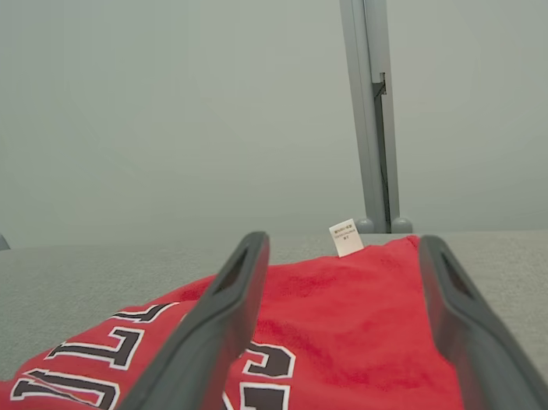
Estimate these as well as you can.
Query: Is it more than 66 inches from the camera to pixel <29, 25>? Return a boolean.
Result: False
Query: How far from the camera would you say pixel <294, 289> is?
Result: 12.0 inches
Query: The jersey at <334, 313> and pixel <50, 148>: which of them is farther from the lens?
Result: Pixel <50, 148>
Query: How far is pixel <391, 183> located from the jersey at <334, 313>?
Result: 17.0 inches
